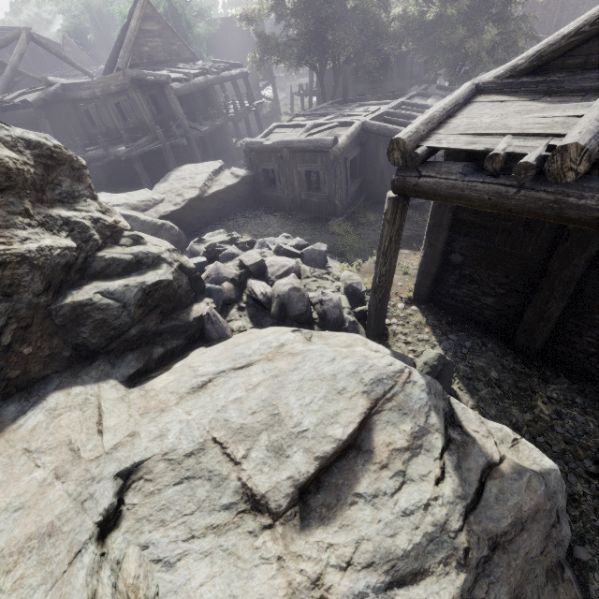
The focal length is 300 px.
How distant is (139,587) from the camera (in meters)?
3.07

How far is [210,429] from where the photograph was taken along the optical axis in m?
4.22

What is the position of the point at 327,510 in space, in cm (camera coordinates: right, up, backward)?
(34, -259, -368)

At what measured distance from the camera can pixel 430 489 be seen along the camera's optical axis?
3.79m

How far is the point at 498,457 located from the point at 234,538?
3.59 meters

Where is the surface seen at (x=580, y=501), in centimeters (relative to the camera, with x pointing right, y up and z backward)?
(433, -311, -461)

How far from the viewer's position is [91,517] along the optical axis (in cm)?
323

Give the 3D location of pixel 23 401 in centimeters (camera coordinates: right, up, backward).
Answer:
(-394, -146, -428)

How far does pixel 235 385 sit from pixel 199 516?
5.80 feet

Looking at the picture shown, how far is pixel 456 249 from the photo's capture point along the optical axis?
7.12m

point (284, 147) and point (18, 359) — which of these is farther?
point (284, 147)

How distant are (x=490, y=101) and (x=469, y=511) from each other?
6315mm

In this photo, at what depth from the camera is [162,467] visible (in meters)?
3.90

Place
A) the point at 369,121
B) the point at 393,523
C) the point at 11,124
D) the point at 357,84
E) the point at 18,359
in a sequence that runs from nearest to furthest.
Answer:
the point at 393,523
the point at 18,359
the point at 369,121
the point at 11,124
the point at 357,84

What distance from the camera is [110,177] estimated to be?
64.2ft

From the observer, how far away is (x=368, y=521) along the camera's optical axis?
141 inches

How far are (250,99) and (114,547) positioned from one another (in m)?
28.2

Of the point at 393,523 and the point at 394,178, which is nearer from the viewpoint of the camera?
the point at 393,523

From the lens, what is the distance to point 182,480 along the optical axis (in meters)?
3.83

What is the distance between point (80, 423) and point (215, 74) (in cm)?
2308

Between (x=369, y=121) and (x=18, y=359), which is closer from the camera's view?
(x=18, y=359)

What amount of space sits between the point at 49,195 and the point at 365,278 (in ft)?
24.9

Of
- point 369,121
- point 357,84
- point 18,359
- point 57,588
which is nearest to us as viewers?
point 57,588
